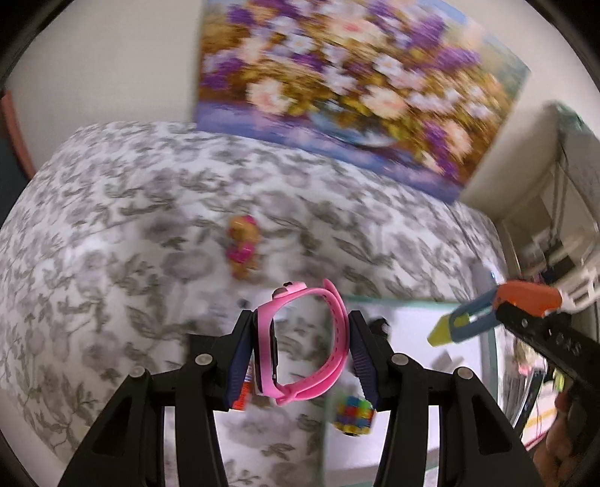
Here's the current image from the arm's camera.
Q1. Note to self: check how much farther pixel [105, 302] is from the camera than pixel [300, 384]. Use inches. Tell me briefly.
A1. 4.4 inches more distance.

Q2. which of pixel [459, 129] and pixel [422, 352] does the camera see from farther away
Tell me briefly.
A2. Pixel [459, 129].

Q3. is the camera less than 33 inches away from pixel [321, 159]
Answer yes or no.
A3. Yes

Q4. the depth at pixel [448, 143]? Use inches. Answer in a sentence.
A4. Its depth is about 13.2 inches.

